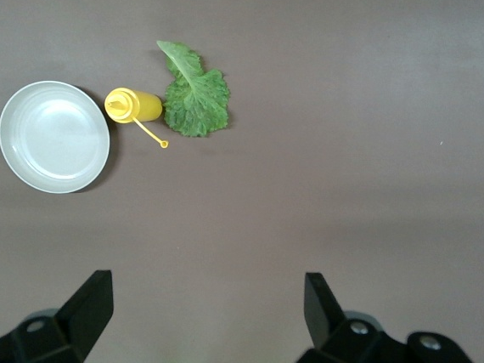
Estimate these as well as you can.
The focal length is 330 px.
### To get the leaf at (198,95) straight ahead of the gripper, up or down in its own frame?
You'd move up.

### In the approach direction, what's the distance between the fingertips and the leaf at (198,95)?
16.2 inches more.

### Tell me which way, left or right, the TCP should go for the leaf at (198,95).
Left!

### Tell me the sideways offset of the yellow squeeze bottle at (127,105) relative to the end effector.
Approximately 5.0 inches left.

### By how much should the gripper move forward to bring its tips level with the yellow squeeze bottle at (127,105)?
It's 11.2 inches.

